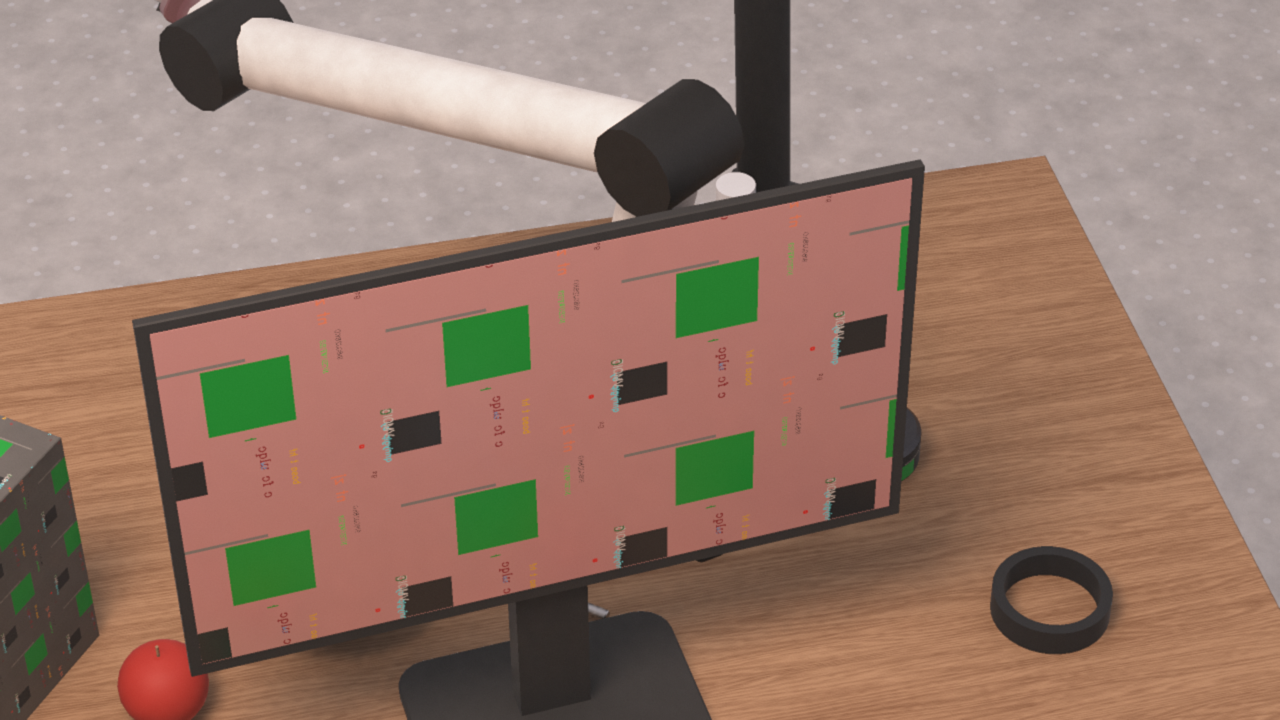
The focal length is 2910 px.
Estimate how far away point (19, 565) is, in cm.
214.8
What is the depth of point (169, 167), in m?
4.06
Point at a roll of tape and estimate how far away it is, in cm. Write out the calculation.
Location: (1049, 633)
Edge pixels: (991, 592), (1110, 607)
Span in the image = sqrt((1110 - 991)^2 + (607 - 592)^2) = 120 px
Actual span: about 9.3 cm
Distance = focal length * actual span / span in the image = 2910 * 9.3 / 120 = 225.5 cm
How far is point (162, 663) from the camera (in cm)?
218.6
